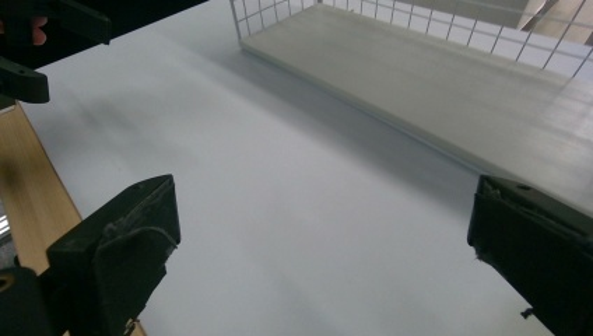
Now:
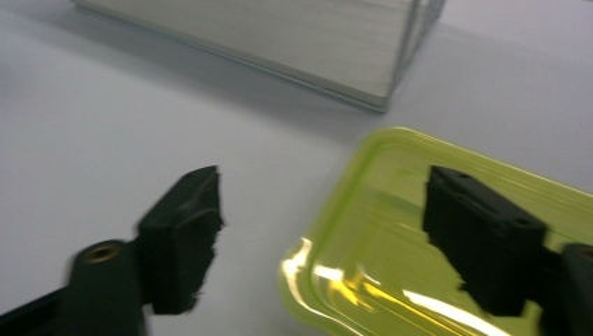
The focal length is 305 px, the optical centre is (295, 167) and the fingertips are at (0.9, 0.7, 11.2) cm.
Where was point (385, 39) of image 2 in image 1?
[586, 135]
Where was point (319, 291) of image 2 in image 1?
out of view
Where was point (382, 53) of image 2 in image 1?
[584, 152]
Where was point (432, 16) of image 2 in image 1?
out of view
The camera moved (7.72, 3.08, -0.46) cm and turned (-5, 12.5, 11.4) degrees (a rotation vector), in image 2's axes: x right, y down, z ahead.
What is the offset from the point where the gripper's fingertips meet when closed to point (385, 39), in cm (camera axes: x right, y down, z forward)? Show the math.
Same point in image 1: (586, 135)
Lens distortion: small
Corrected for the turn = (586, 135) rotated by (5, -12.5, -11.4) degrees = (471, 71)
Parallax in x = 471 − 385 = 86 px
Pixels from centre = 471 − 295 = 176 px
Depth = (focal length × move right − pixels from centre × move ahead) ÷ parallax = (305 × 7.72 − 176 × (-0.46)) ÷ 86 = (2354.6 − (-80.96)) ÷ 86 = 2435.56 ÷ 86 = 28.3 cm
Right of the camera = (x − centre x) × depth ÷ focal length = (385 − 295) × 28.3 ÷ 305 = 8.4 cm
Down from the camera = (y − centre y) × depth ÷ focal length = (39 − 167) × 28.3 ÷ 305 = -11.9 cm
Offset = (right, down, depth) − fingertips = (8.4, -11.9, 28.3) − (0.9, 0.7, 11.2) = (7.5, -12.6, 17.1) cm
Is that point where the fingertips would close? no
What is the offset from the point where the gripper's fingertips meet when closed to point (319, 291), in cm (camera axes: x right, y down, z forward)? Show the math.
Same point in image 1: out of view, so can't triangulate
Estimated depth ≈ 17.1 cm
Right of the camera = (x − centre x) × depth ÷ focal length = (319 − 295) × 17.1 ÷ 305 = 1.3 cm
Down from the camera = (y − centre y) × depth ÷ focal length = (291 − 167) × 17.1 ÷ 305 = 7.0 cm
Offset = (right, down, depth) − fingertips = (1.3, 7.0, 17.1) − (0.9, 0.7, 11.2) = (0.4, 6.3, 5.9) cm
Is that point where the fingertips would close? no
